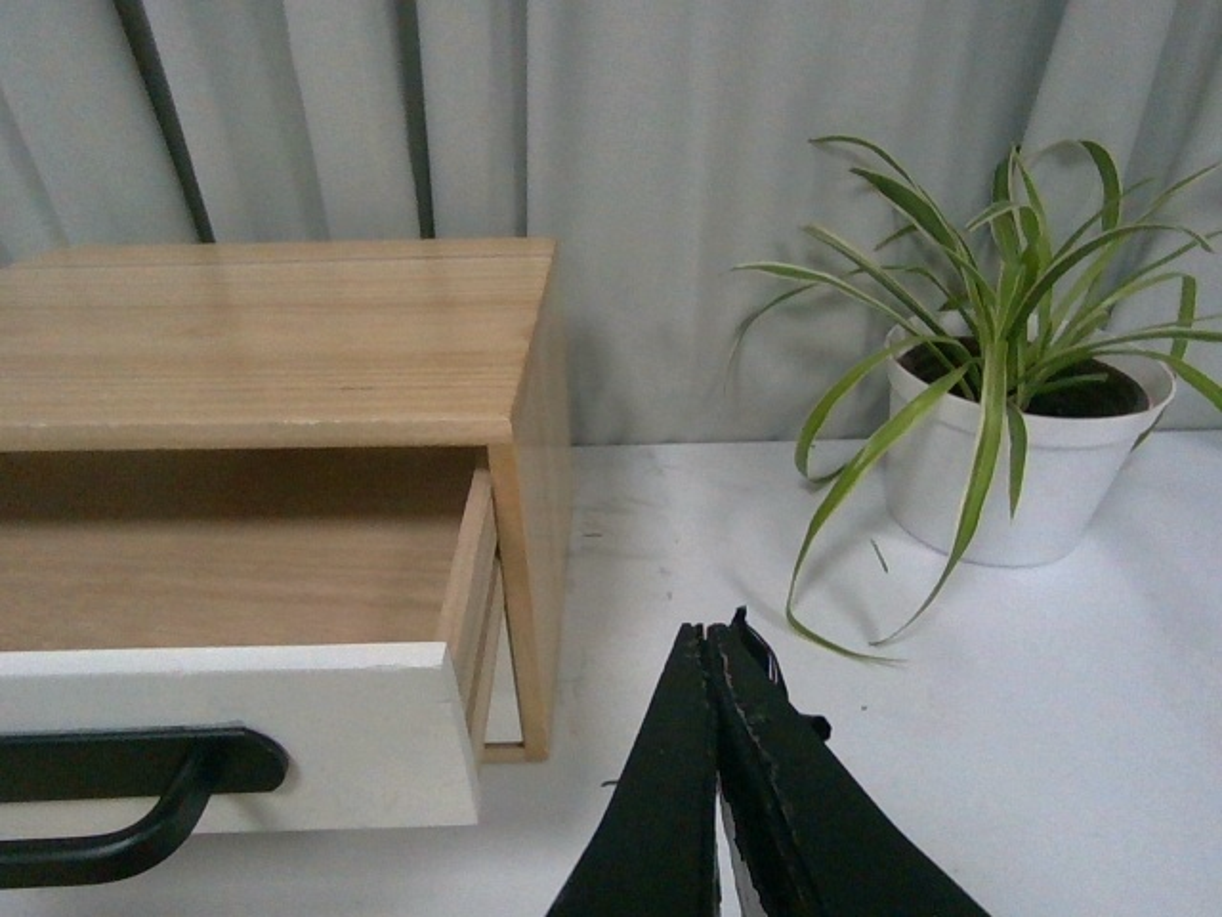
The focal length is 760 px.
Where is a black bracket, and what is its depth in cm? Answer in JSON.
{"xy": [176, 765], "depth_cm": 22.0}
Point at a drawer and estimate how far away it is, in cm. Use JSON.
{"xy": [302, 597], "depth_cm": 33.3}
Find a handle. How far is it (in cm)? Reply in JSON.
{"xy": [121, 854], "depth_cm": 19.4}
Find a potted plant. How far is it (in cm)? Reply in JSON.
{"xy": [1003, 358], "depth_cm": 45.4}
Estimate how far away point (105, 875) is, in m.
0.195
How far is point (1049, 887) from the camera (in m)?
0.354
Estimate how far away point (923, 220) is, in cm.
56.5
